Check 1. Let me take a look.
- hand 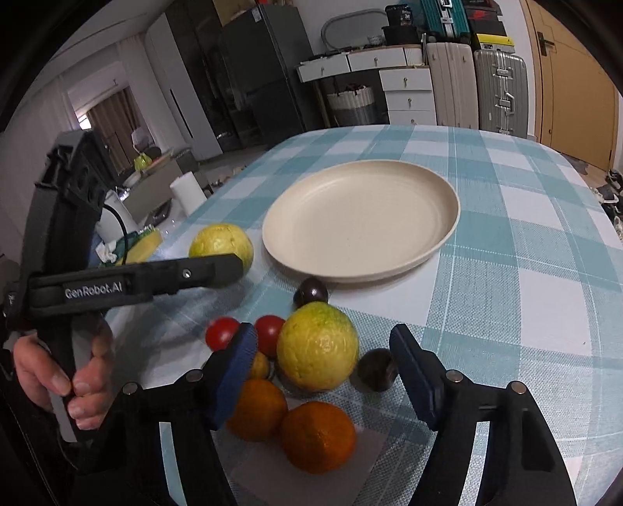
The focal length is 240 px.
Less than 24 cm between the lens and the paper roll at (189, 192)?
Nope
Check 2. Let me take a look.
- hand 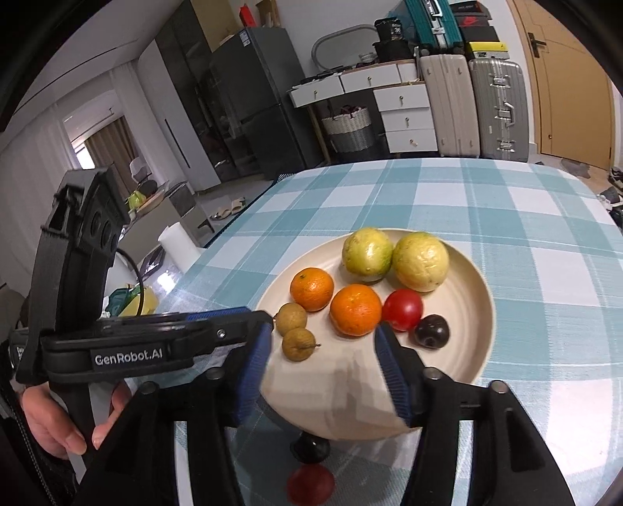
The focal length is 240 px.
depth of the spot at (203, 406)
Approximately 6 cm
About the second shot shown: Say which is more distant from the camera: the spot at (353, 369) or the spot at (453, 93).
The spot at (453, 93)
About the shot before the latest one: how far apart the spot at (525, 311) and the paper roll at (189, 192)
Approximately 69 cm
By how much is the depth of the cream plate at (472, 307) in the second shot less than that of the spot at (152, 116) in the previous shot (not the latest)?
193 cm
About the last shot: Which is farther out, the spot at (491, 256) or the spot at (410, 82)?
The spot at (410, 82)
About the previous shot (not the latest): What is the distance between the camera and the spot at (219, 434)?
Approximately 13 cm
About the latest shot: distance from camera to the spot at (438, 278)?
Approximately 17 cm
